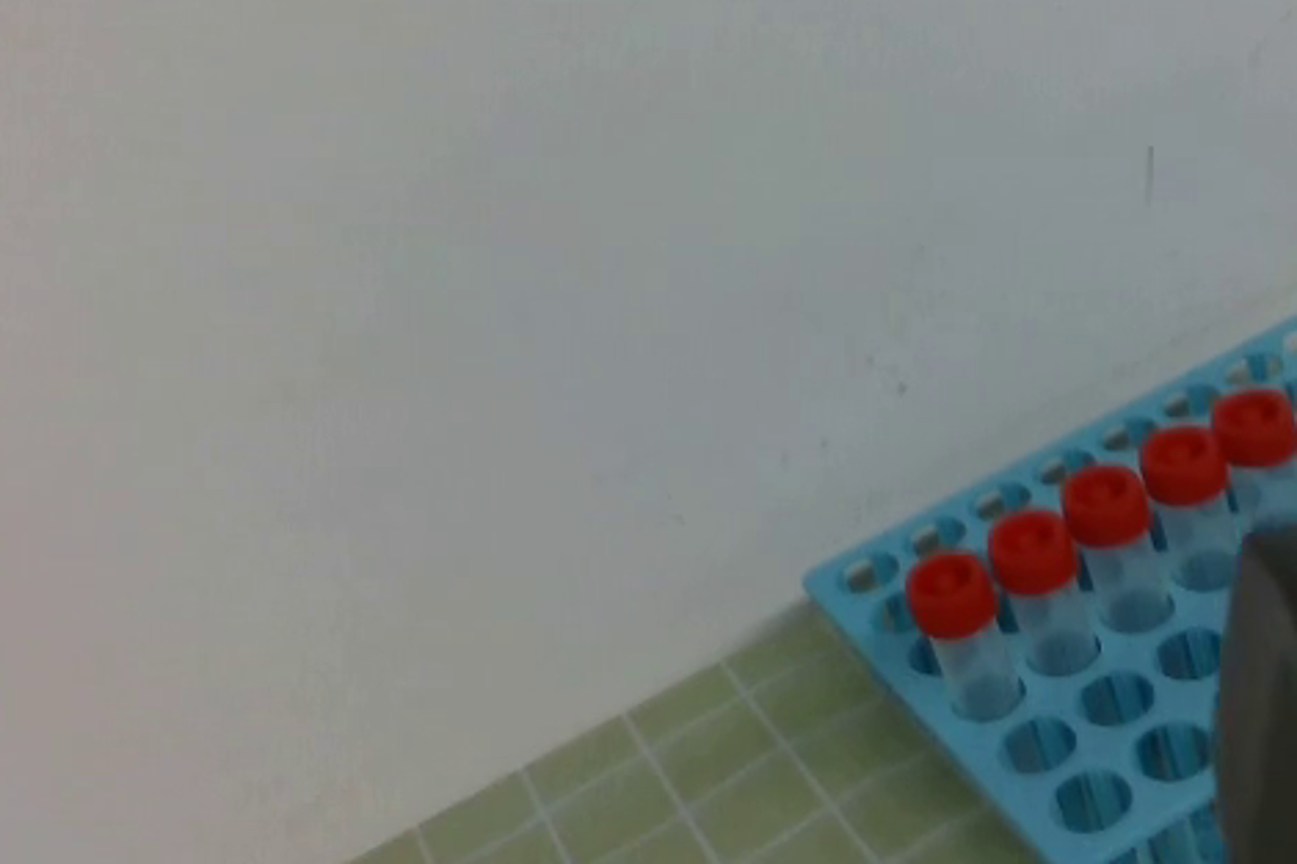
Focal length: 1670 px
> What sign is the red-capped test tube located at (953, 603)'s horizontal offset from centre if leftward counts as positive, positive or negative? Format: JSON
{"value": "negative"}
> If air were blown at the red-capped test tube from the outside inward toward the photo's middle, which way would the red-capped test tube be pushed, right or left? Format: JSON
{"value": "left"}
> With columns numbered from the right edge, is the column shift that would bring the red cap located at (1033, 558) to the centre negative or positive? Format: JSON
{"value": "positive"}
